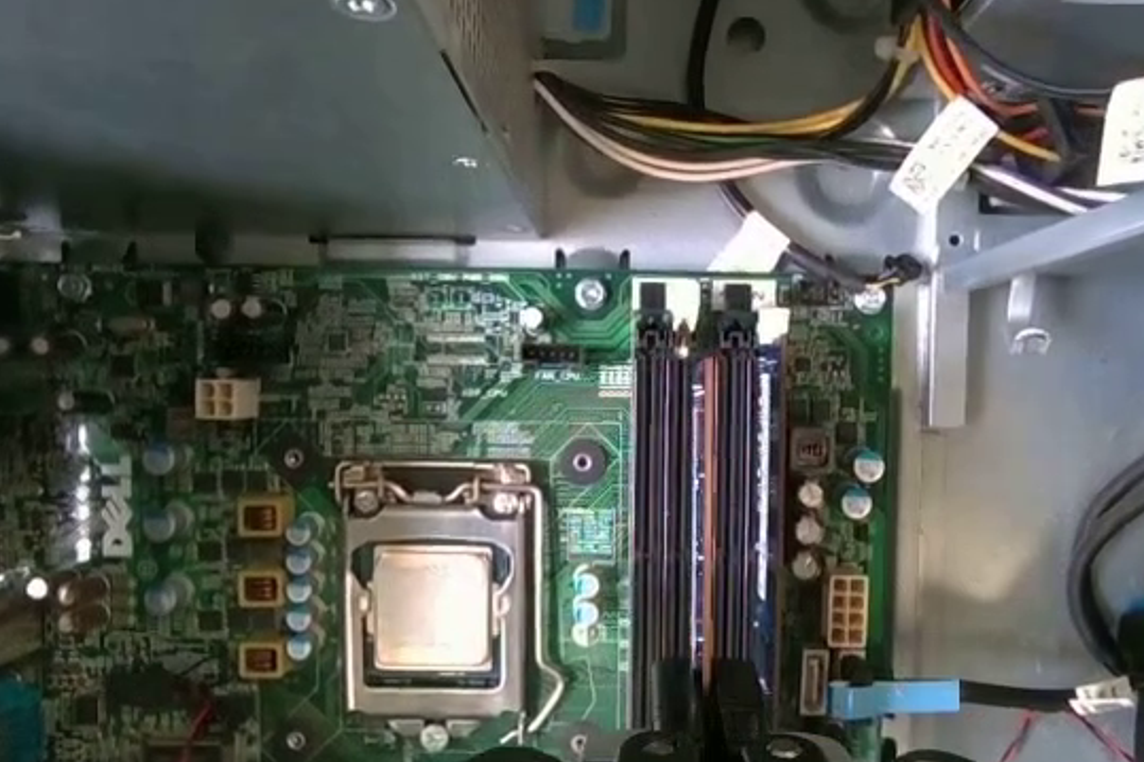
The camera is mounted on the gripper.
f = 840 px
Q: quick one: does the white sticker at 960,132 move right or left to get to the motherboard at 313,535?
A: left
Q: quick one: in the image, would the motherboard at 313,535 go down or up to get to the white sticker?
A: up
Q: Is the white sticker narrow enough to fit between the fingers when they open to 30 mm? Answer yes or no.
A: yes
